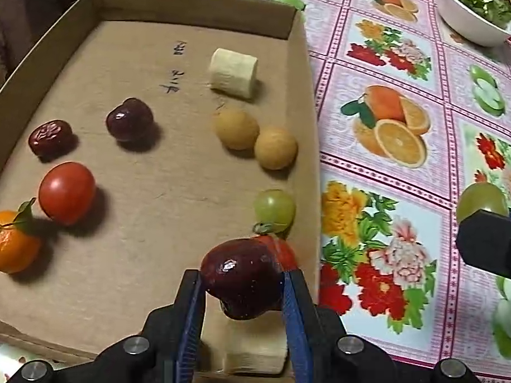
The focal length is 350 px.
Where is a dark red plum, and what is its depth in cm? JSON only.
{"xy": [241, 284], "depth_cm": 11.0}
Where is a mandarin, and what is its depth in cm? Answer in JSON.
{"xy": [11, 241], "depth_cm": 14.3}
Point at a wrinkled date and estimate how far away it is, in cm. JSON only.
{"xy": [51, 139], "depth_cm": 19.4}
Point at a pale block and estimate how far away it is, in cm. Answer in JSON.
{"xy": [254, 353], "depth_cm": 13.3}
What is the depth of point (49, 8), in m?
1.07
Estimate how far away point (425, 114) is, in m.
0.27
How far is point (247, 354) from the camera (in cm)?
13.3
